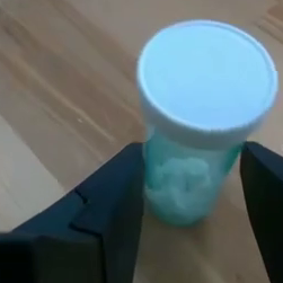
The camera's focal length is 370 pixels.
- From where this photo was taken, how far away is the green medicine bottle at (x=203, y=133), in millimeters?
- Roughly 69 millimeters
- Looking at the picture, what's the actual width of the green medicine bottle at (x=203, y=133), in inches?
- Roughly 0.9 inches
